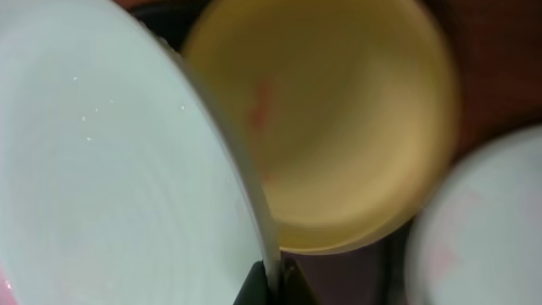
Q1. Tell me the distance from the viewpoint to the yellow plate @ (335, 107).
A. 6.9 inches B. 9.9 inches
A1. B

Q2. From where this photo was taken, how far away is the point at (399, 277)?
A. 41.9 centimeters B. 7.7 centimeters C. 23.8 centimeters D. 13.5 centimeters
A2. C

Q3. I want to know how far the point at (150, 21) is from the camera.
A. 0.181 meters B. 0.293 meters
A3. B

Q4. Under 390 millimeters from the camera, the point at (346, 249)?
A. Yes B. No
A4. A

